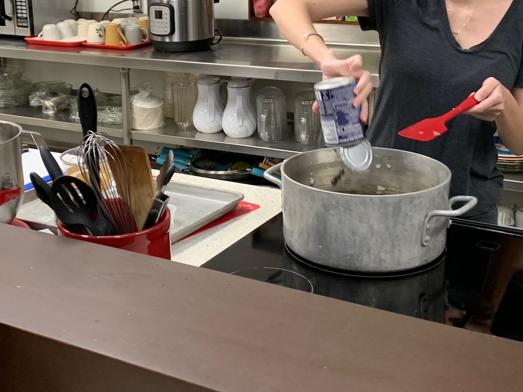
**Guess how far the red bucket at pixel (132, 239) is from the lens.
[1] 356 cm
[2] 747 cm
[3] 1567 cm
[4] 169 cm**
[4]

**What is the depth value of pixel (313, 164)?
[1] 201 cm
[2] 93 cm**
[1]

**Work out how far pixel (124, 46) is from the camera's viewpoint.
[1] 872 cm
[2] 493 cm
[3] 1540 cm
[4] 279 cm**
[2]

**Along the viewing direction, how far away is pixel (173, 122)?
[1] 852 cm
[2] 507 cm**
[2]

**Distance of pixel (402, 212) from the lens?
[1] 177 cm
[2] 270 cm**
[1]

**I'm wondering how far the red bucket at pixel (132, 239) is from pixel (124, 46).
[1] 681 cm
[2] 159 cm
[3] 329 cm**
[3]

